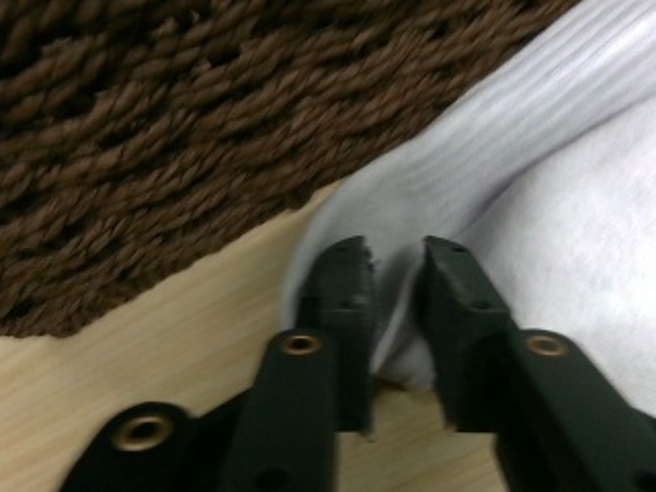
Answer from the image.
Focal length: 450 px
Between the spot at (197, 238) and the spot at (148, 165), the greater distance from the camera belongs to the spot at (197, 238).
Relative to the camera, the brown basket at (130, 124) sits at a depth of 91 millimetres.
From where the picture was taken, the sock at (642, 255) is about 94 millimetres away.
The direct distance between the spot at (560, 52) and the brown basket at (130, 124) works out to 93 millimetres.
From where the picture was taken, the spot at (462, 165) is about 106 millimetres away.
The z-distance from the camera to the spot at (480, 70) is 104 millimetres.
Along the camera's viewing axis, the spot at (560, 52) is 95 millimetres out.
